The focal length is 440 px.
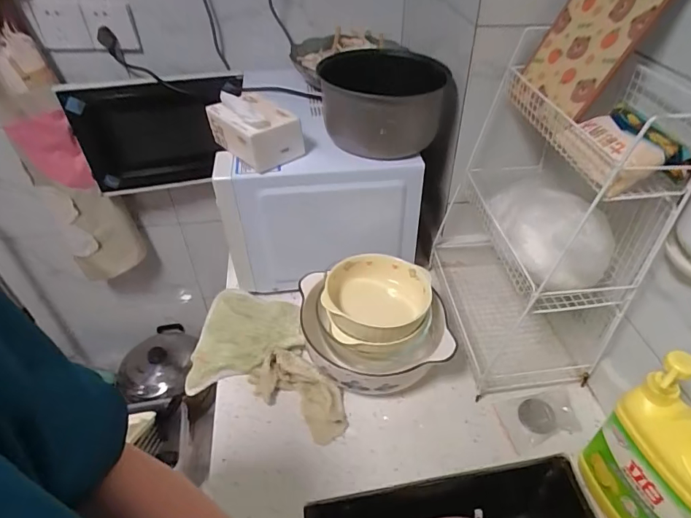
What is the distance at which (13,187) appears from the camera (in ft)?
3.799

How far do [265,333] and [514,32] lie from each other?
0.605 metres

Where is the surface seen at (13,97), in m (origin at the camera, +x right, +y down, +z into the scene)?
(-0.665, -0.326, 0.953)

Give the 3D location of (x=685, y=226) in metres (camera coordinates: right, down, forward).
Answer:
(0.372, -0.036, 0.458)

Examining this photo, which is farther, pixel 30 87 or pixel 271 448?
pixel 30 87

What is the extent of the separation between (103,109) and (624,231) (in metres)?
1.073

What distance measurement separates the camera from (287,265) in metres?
0.806

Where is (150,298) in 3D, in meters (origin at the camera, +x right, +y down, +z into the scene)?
(-0.611, 0.126, 1.459)

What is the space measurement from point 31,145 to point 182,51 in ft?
1.240

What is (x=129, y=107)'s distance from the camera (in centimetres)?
102.3

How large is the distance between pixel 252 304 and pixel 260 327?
0.058m

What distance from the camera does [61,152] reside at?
1.022 metres

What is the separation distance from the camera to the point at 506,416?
0.649m

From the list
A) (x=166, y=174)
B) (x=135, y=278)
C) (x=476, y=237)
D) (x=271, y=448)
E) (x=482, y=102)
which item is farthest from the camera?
(x=135, y=278)

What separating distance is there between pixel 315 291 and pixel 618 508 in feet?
1.625

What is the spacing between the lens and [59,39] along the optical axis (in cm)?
96.3

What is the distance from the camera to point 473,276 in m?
0.870

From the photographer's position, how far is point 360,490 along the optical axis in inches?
22.90

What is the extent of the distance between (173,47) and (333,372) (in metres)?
0.783

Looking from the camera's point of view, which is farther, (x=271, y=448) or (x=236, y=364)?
(x=236, y=364)

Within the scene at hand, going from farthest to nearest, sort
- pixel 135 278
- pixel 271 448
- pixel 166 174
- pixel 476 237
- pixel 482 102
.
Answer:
pixel 135 278
pixel 166 174
pixel 476 237
pixel 482 102
pixel 271 448

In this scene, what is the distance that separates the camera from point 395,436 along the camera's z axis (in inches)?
25.01

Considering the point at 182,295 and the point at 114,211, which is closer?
the point at 114,211
